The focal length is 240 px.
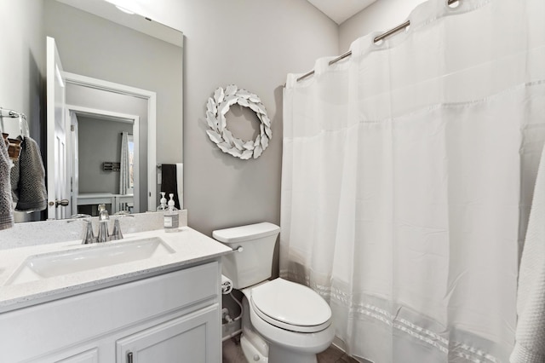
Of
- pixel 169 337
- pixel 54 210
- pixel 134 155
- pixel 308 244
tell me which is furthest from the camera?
pixel 308 244

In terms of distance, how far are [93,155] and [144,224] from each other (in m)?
0.44

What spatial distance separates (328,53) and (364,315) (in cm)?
220

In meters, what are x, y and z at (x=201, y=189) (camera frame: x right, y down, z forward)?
(-0.46, 0.05, 1.53)

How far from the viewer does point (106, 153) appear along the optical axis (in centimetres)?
125

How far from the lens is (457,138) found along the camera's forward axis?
1.04 m

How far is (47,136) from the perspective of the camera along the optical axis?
3.56 feet

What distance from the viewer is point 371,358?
1317mm

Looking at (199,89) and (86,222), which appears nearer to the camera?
(86,222)

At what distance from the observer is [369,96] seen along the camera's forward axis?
4.32 ft

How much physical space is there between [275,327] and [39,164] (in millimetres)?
1298

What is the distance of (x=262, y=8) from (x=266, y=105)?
0.72 m

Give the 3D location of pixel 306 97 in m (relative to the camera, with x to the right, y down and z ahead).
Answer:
(0.24, -0.61, 1.72)

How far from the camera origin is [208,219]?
1562 mm

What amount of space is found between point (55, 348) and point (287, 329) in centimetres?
84

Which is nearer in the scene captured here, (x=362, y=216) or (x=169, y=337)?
(x=169, y=337)

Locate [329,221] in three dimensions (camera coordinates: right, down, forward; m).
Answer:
(0.37, 0.26, 1.54)

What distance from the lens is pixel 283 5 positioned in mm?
1922

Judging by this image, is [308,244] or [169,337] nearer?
[169,337]

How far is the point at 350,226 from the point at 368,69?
34.9 inches

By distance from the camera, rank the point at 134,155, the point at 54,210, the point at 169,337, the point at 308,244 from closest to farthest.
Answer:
the point at 169,337 → the point at 54,210 → the point at 134,155 → the point at 308,244

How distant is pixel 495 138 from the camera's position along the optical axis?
0.94 meters

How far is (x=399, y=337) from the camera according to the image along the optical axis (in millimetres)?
1210
